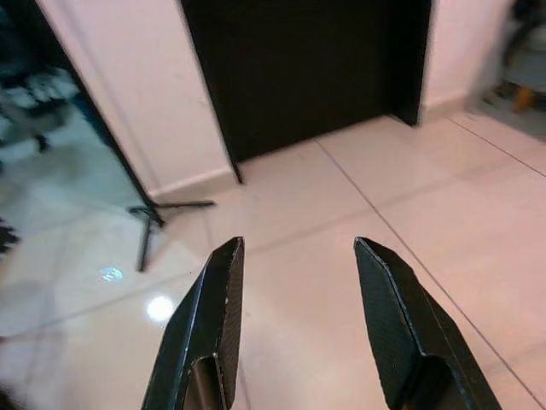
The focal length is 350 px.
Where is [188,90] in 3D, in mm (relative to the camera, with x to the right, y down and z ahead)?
(-253, -329, 1040)

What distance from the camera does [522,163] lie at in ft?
3.664

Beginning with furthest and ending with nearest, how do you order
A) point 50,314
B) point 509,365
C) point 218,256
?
point 50,314 > point 509,365 > point 218,256

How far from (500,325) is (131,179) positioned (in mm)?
1079

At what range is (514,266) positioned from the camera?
861 mm

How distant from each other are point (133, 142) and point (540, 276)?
117.6 centimetres

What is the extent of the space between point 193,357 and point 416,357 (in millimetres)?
43

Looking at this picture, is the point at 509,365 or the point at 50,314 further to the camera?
the point at 50,314

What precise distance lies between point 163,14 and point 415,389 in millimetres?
1037

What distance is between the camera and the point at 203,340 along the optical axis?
68mm

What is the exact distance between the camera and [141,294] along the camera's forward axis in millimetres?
1003

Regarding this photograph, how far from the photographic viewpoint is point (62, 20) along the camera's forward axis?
85.6 cm

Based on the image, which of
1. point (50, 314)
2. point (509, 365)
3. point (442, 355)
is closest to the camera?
point (442, 355)

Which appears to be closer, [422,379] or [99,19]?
[422,379]

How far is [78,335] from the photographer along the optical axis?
937mm

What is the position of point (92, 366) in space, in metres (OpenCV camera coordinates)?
(-0.454, 0.420, 0.869)

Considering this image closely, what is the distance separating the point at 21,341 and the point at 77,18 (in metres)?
0.877

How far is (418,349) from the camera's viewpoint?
6.7 cm

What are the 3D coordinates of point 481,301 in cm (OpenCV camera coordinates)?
(50.2, 24.1, 81.9)

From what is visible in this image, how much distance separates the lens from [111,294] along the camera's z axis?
40.29 inches

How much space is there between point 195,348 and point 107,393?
3.088ft

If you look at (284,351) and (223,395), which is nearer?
(223,395)

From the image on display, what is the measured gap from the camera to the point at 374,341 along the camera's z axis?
0.290 feet
